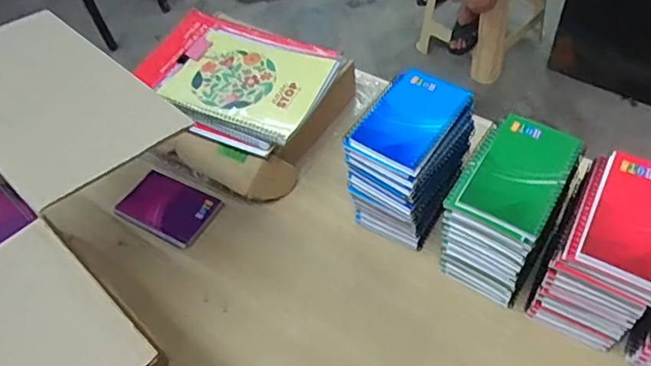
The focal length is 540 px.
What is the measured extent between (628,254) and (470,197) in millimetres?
146

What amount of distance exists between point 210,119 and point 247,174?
0.089m

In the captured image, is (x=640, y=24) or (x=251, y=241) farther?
(x=640, y=24)

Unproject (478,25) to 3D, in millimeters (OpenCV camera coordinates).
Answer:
(632, -649, 2191)

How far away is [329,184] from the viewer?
0.788 meters

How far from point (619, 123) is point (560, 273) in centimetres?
198.6

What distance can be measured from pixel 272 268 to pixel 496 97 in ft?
6.254

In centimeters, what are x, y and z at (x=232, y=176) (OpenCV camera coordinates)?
(-12.9, -0.9, 75.1)

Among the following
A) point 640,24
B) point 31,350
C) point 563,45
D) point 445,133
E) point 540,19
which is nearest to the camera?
point 31,350

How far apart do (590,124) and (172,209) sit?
1987mm

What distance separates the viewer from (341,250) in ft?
2.449

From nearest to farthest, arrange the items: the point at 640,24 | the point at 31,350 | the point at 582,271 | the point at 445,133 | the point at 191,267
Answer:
the point at 31,350 → the point at 582,271 → the point at 445,133 → the point at 191,267 → the point at 640,24

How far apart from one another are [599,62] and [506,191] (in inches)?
78.44

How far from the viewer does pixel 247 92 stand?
0.763 metres

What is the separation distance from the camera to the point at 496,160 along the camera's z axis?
1.792ft

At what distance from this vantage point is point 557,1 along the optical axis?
241.0 cm

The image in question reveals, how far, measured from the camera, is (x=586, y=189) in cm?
52.2

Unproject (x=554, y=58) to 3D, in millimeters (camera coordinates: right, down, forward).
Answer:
(998, -540, 2300)

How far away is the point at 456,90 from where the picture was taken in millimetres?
608

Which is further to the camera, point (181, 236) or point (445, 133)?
point (181, 236)

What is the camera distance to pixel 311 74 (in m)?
0.751

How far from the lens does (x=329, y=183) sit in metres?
0.789

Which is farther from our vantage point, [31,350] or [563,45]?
[563,45]
